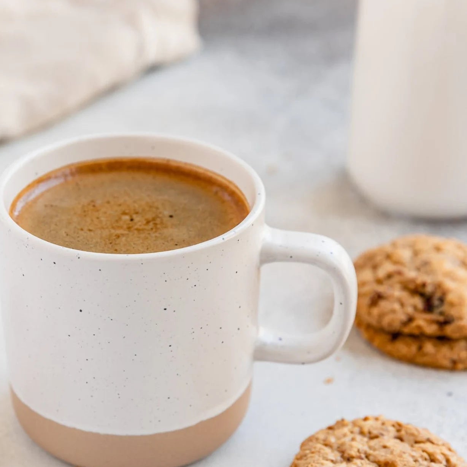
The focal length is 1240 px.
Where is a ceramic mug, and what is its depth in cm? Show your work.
Pixel: (147, 321)
Opposite edges: (8, 369), (349, 258)
Size in the image = sqrt((349 - 8)^2 + (369 - 258)^2) = 359 px
Actual size: about 11.2 cm
Distance from the camera = focal length * actual size / size in the image = 1240 * 11.2 / 359 = 38.7 cm
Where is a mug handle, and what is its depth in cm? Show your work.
Pixel: (340, 293)
Opposite edges: (304, 363), (313, 234)
Size in the image = sqrt((313 - 304)^2 + (363 - 234)^2) = 129 px
Actual size: about 4.1 cm
Distance from the camera = focal length * actual size / size in the image = 1240 * 4.1 / 129 = 39.4 cm
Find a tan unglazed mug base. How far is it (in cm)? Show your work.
Pixel: (132, 446)
Opposite edges: (37, 442), (233, 432)
Size in the image = sqrt((233 - 37)^2 + (442 - 432)^2) = 196 px
Actual size: about 6.3 cm
Distance from the camera = focal length * actual size / size in the image = 1240 * 6.3 / 196 = 39.9 cm
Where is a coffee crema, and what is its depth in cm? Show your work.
Pixel: (129, 206)
Opposite edges: (10, 207), (247, 204)
Size in the image = sqrt((247 - 10)^2 + (207 - 204)^2) = 237 px
Actual size: about 7.9 cm
Distance from the camera = focal length * actual size / size in the image = 1240 * 7.9 / 237 = 41.3 cm
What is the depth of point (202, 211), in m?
0.414
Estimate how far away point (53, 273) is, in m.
0.371
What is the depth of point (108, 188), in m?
0.424
